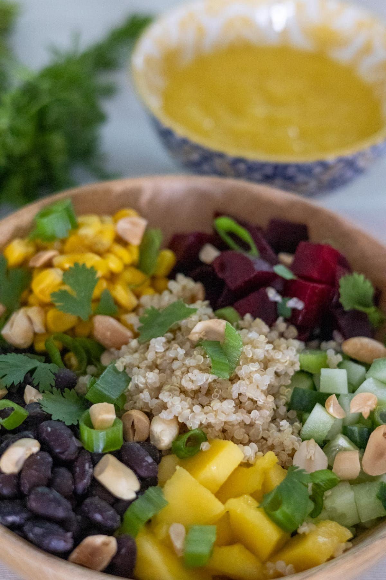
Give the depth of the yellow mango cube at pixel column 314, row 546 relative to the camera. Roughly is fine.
23 cm
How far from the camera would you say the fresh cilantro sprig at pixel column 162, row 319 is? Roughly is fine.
27 cm
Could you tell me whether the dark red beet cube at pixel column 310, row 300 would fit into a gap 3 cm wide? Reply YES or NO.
YES
